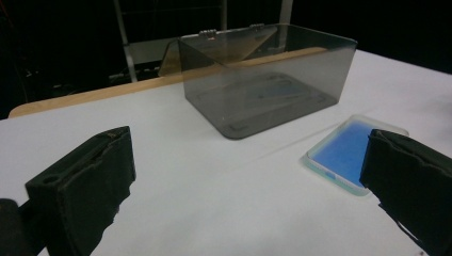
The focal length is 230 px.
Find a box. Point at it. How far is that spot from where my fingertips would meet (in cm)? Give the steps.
Where the fingertips would meet: at (245, 143), depth ≈ 11.4 cm
Box: at (264, 72), depth ≈ 26.7 cm
Ahead = object depth - fingertip depth = 26.7 - 11.4 = 15.3 cm
Right of the fingertips ≈ 3.5 cm
Down from the fingertips ≈ -7.2 cm
Total distance = √(ahead² + right² + down²) = √(15.3² + 3.5² + (-7.2)²) = 17.3 cm
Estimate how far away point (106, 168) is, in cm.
6.9
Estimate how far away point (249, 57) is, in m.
0.454
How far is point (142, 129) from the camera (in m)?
0.327
